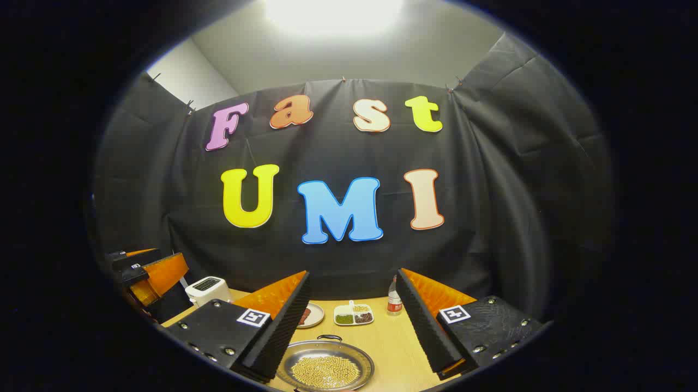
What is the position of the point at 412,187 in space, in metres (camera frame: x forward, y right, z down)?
(0.735, 0.276, -0.068)

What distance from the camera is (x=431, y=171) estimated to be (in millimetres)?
737

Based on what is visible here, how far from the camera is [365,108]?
2.522ft

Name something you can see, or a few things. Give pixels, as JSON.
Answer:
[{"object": "desk", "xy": [390, 340]}]

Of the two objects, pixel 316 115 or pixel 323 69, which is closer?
pixel 316 115

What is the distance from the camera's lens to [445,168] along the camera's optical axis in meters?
0.743

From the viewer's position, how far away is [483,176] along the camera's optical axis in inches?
26.84

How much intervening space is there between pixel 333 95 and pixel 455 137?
68.9cm

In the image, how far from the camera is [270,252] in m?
0.708

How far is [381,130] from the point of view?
756 mm

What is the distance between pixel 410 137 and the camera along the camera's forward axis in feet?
2.467

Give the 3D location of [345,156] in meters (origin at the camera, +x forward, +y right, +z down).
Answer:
(0.740, -0.018, -0.217)

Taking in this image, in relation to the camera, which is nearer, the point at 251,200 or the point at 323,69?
the point at 251,200

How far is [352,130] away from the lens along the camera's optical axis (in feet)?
2.458

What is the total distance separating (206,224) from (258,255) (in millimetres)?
354

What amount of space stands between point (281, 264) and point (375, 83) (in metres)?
1.191

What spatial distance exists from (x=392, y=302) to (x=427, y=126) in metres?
0.927
